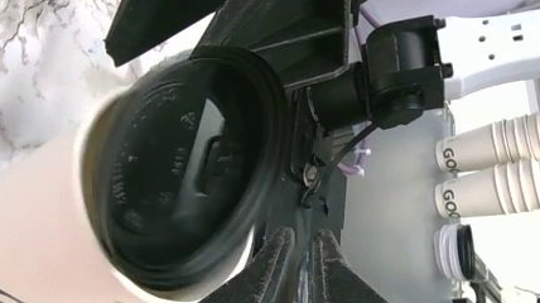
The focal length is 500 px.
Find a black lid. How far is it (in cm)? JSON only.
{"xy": [196, 147], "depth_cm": 18.8}
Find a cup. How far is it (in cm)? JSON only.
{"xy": [24, 246], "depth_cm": 17.5}
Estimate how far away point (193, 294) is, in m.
0.184
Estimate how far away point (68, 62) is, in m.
0.287
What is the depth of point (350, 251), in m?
0.546
